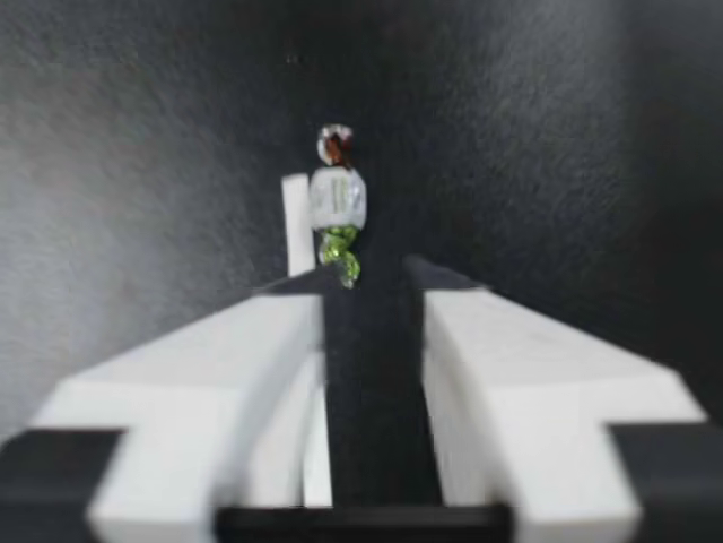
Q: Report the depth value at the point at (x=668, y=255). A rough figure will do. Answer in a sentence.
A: The distance from the camera to the point at (x=668, y=255) comes out to 268mm.
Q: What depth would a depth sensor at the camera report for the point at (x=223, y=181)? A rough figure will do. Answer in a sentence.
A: Looking through the camera, the point at (x=223, y=181) is about 280mm away.
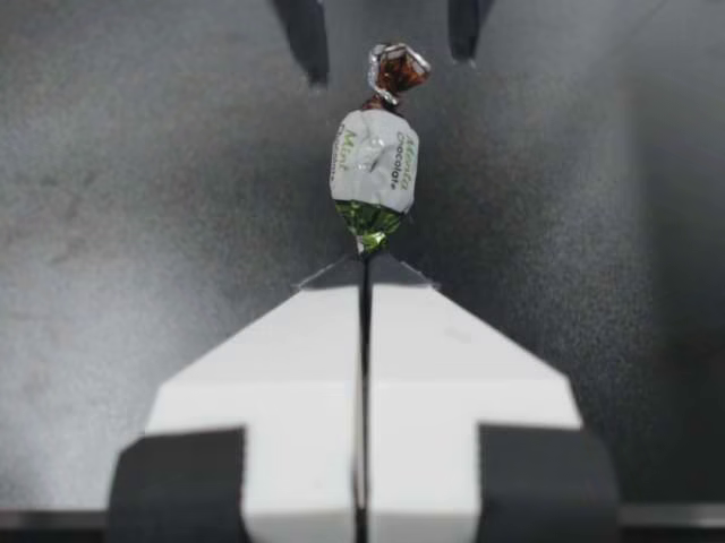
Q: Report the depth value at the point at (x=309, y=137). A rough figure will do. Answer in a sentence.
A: The distance from the camera to the point at (x=309, y=137) comes out to 426mm.
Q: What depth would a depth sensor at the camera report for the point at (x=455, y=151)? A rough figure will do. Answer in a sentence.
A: Looking through the camera, the point at (x=455, y=151) is about 415mm away.
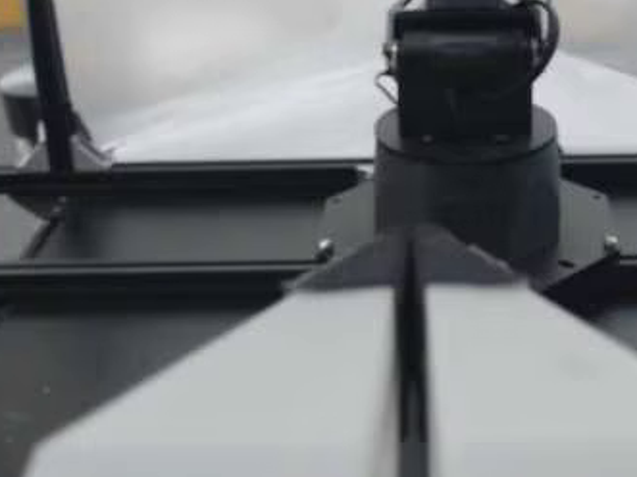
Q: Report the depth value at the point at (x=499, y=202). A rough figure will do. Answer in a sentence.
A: The distance from the camera to the point at (x=499, y=202) comes out to 682mm.
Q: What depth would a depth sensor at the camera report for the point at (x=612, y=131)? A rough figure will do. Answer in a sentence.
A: Looking through the camera, the point at (x=612, y=131) is about 1025mm away.
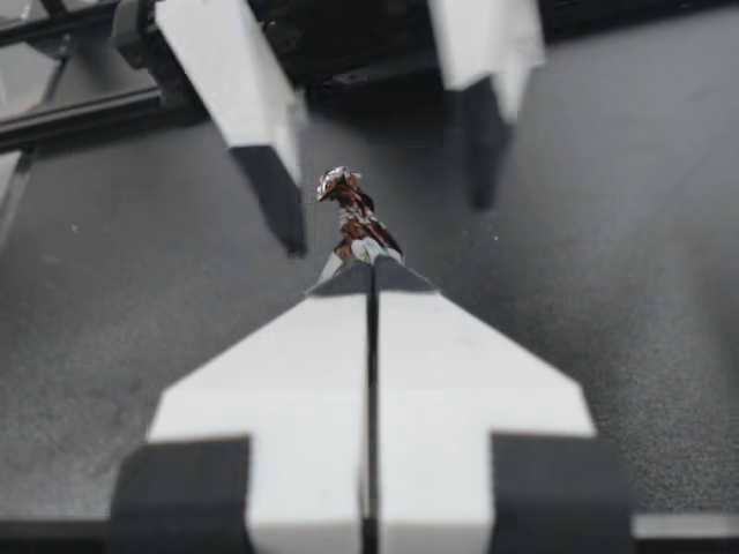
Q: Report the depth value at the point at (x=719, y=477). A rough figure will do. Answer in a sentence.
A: The distance from the camera to the point at (x=719, y=477) comes out to 328mm.
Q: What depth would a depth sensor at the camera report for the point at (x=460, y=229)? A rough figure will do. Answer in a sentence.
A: Looking through the camera, the point at (x=460, y=229) is about 449mm away.
